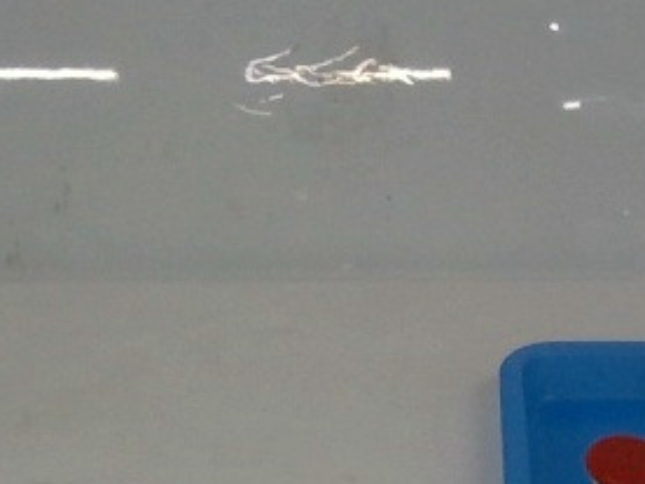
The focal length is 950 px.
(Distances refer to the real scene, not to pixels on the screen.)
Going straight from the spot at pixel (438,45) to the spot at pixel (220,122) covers 18.5 cm.
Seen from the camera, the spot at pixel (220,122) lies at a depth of 78.6 cm.
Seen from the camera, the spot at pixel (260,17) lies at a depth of 77.0 cm.
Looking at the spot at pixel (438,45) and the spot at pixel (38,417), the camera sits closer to the spot at pixel (38,417).
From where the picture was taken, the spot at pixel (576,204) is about 74.9 cm away.
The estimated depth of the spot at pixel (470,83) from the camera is 75.0 cm.
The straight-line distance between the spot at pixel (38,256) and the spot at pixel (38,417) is 22.7 cm.
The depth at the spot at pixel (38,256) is 82.1 cm.
